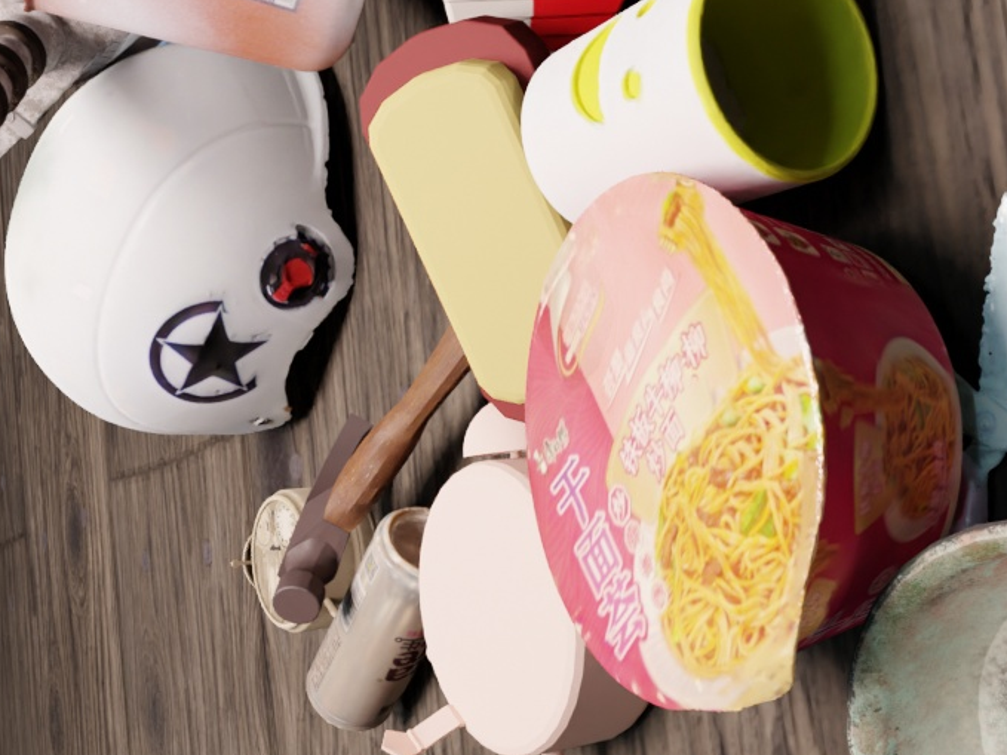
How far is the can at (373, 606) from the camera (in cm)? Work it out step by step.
Opposite edges: (427, 508), (326, 721)
Physical size across the line of sight ≈ 12.7 cm
Size in the image = √((427 - 326)² + (721 - 508)²) = 236 px
Focal length ≈ 1360 px
Distance from the camera = focal length · physical size / size in the image = 1360 · 12.7 / 236 = 73.2 cm
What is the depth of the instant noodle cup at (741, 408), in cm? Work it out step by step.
Opposite edges: (693, 180), (693, 711)
Physical size across the line of sight ≈ 18.4 cm
Size in the image = 711 - 180 = 531 px
Distance from the camera = focal length · physical size / size in the image = 1360 · 18.4 / 531 = 47.1 cm
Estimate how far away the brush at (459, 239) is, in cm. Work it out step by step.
Opposite edges: (461, 20), (508, 417)
Physical size across the line of sight ≈ 16.5 cm
Size in the image = √((508 - 461)² + (417 - 20)²) = 400 px
Distance from the camera = focal length · physical size / size in the image = 1360 · 16.5 / 400 = 56.1 cm
